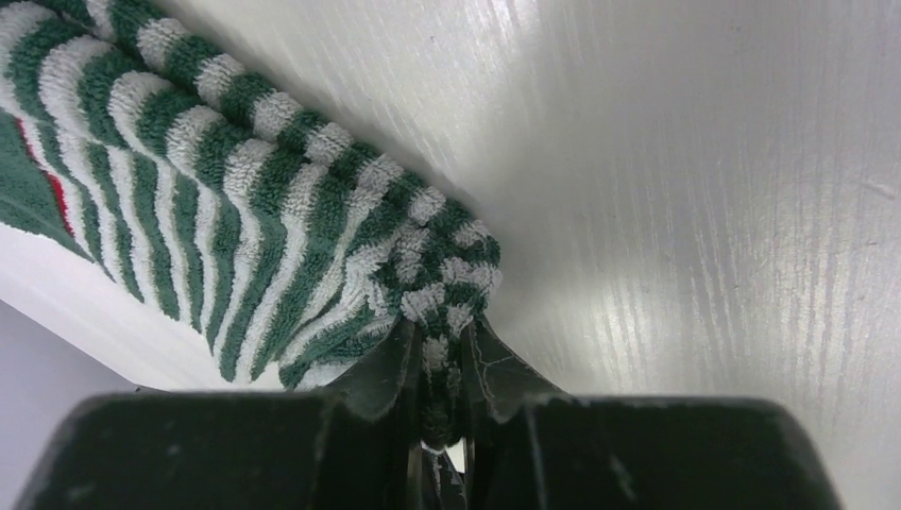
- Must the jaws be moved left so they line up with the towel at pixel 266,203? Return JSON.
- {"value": true}
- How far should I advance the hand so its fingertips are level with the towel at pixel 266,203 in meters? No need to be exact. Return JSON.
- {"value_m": 0.01}
